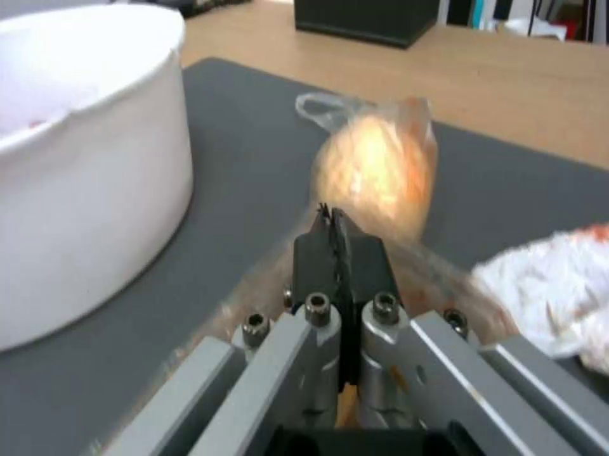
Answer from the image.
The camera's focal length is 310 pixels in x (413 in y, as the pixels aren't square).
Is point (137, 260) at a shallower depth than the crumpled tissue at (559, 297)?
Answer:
No.
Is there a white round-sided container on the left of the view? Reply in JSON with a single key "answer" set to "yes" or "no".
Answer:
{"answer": "yes"}
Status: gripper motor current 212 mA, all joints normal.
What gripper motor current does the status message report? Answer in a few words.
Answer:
212 mA
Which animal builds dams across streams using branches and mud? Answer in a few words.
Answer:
The beaver
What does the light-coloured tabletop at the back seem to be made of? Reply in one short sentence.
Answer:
It seems to be made of wood.
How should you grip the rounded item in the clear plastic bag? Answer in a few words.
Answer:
Gently, without tearing the bag
